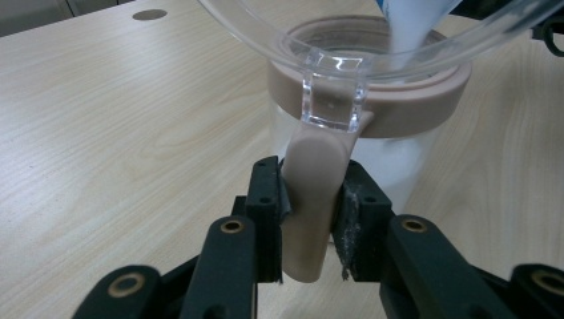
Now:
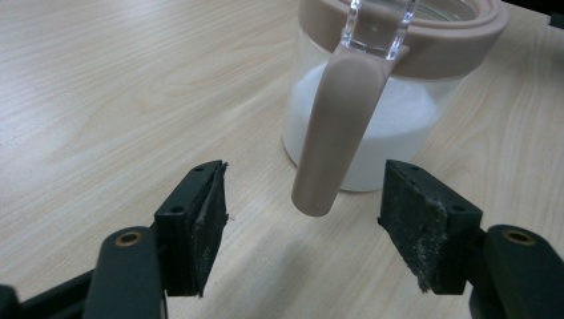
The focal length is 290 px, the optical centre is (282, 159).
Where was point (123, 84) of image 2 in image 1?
[114, 152]
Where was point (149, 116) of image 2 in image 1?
[140, 183]
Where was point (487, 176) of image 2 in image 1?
[488, 208]
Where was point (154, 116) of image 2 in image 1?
[145, 182]
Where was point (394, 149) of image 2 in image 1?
hidden
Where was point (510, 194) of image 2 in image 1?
[515, 227]
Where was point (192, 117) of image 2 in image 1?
[182, 179]
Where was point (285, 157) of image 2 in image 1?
hidden
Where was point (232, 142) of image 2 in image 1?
[222, 202]
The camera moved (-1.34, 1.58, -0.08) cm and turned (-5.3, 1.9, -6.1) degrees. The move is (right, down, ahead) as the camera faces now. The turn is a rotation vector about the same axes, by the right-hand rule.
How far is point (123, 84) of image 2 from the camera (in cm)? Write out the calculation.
In image 1: (114, 152)
Lens distortion: small
Without the rotation = (114, 152) rotated by (5.3, -1.9, 6.1) degrees = (102, 106)
Shift in y = 106 - 84 = 22 px
Pixels from centre = 106 - 159 = -53 px
Depth = (focal length * move down - pixels from centre * move ahead) / shift = (290 * 1.58 - (-53) * (-0.08)) / 22 = (458.2 - 4.24) / 22 = 453.96 / 22 = 20.6 cm
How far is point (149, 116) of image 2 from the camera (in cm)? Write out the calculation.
In image 1: (140, 183)
Lens distortion: small
Without the rotation = (140, 183) rotated by (5.3, -1.9, 6.1) degrees = (128, 140)
Shift in y = 140 - 116 = 24 px
Pixels from centre = 140 - 159 = -19 px
Depth = (focal length * move down - pixels from centre * move ahead) / shift = (290 * 1.58 - (-19) * (-0.08)) / 24 = (458.2 - 1.52) / 24 = 456.68 / 24 = 19.0 cm
